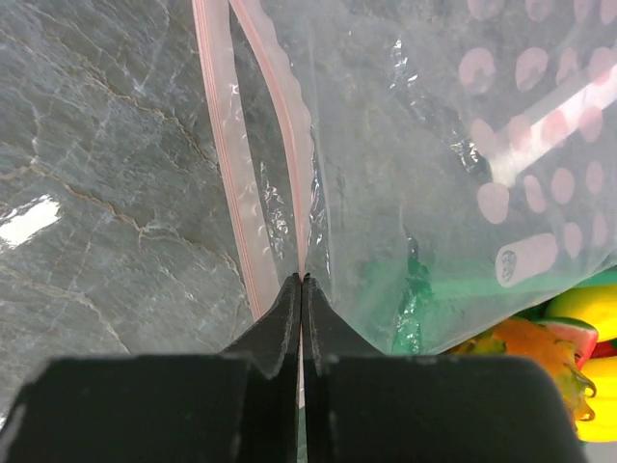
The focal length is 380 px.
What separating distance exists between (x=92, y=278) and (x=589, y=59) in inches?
14.66

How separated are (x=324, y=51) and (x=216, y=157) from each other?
7.7cm

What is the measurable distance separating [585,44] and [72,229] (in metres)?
0.361

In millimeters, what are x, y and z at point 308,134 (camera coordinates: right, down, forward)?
(1, -53, 204)

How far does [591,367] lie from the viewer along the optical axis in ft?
1.149

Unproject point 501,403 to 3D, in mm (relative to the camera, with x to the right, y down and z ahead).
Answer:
(16, 14, 32)

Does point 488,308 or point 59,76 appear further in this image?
point 488,308

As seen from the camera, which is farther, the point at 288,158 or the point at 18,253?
the point at 288,158

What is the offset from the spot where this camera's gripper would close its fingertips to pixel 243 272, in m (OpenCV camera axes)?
(-0.035, 0.002, 0.069)

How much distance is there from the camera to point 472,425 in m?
0.030

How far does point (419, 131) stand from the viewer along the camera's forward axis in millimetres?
239

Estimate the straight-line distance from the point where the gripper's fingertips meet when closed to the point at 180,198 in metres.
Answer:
0.081

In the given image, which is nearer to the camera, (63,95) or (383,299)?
(63,95)

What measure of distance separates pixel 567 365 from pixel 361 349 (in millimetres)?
259

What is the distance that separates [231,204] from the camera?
0.656 ft

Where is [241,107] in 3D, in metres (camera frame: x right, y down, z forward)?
(-0.032, -0.061, 0.184)

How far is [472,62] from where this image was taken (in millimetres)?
237

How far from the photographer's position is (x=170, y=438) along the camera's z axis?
3.0 centimetres

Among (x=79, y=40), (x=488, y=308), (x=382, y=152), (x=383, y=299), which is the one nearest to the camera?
(x=79, y=40)

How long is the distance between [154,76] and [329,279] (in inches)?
6.00

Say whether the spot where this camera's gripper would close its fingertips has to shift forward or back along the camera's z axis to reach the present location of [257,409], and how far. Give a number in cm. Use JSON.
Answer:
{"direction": "back", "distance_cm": 10.6}

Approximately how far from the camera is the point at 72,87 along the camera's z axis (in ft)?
0.495

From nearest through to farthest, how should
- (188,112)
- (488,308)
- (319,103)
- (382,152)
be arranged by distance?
(188,112)
(319,103)
(382,152)
(488,308)

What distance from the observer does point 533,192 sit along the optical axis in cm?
30.1

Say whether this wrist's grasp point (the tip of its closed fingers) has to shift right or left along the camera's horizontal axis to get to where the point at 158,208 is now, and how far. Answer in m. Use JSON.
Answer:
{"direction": "left", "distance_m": 0.071}

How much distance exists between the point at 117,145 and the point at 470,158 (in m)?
0.226

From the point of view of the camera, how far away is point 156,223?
0.610ft
